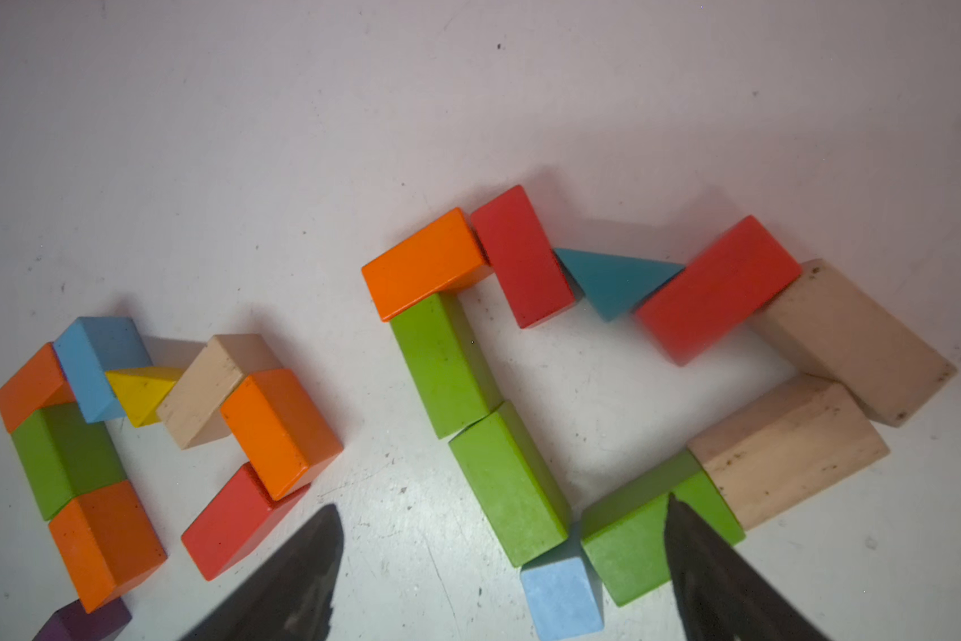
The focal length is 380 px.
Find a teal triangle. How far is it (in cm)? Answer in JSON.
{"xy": [613, 280], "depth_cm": 17.3}
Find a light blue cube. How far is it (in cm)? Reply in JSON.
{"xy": [561, 600], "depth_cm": 17.2}
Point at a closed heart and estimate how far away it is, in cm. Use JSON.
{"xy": [446, 362], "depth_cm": 18.7}
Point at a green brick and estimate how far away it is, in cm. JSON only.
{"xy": [634, 533], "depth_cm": 16.6}
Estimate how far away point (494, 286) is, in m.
0.214
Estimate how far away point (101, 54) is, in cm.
28.9
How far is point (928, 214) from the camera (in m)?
0.174
